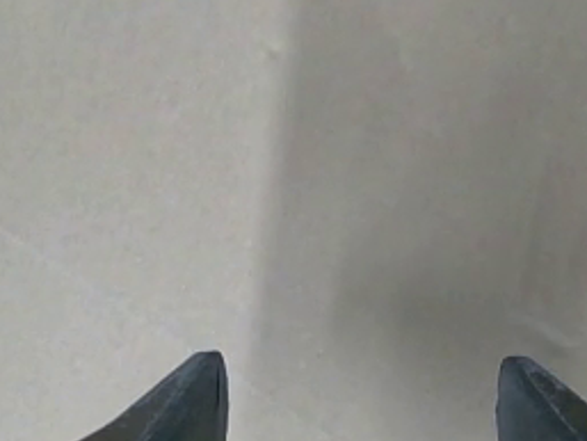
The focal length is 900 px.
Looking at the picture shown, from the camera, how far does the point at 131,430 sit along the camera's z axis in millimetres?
110

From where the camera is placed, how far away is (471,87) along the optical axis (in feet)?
0.631

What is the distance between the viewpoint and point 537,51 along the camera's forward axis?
7.27 inches

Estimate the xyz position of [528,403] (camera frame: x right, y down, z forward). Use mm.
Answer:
(32, 25, 120)

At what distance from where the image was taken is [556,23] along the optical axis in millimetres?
182

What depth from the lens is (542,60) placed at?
7.26 inches

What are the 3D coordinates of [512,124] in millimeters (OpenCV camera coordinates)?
(47, -21, 190)

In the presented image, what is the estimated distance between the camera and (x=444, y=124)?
0.197 meters

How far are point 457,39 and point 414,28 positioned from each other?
1.0 centimetres

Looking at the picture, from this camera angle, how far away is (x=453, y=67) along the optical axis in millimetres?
193

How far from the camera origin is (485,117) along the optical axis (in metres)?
0.192

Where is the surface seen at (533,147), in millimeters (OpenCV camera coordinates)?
(52, -16, 189)

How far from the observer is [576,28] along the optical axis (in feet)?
0.591
